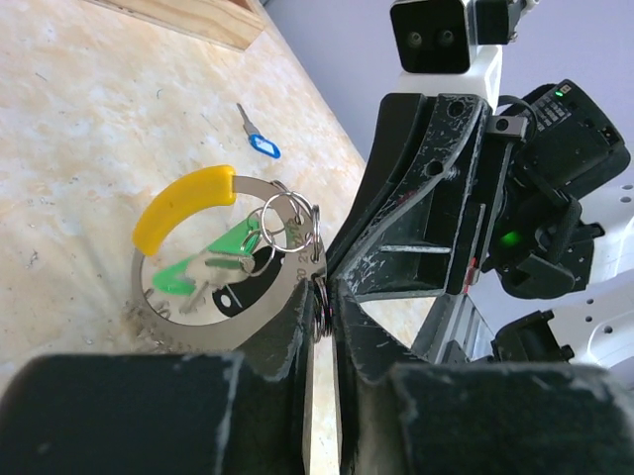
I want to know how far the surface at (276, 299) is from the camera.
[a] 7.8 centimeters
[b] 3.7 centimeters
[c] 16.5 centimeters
c
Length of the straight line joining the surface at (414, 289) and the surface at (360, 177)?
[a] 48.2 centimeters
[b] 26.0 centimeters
a
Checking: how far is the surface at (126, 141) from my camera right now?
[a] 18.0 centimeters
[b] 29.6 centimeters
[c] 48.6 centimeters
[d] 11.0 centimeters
b
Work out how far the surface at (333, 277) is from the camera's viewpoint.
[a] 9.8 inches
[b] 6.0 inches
b
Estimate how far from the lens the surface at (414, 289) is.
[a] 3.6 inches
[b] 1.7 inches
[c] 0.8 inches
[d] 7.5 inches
d
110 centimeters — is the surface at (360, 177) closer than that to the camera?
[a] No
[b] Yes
b
